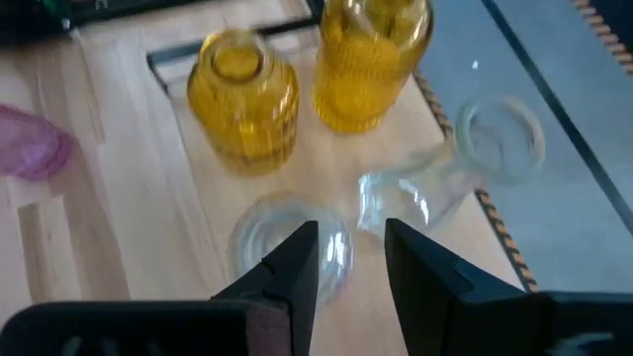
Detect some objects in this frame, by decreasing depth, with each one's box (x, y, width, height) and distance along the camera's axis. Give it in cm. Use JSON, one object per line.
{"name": "pink glass", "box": [0, 104, 72, 77], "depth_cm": 32.8}
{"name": "clear glass jar", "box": [229, 192, 124, 117], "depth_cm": 22.7}
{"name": "yellow glass bottle", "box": [313, 0, 119, 133], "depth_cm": 17.0}
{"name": "yellow glass bottle", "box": [187, 30, 112, 145], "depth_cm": 15.4}

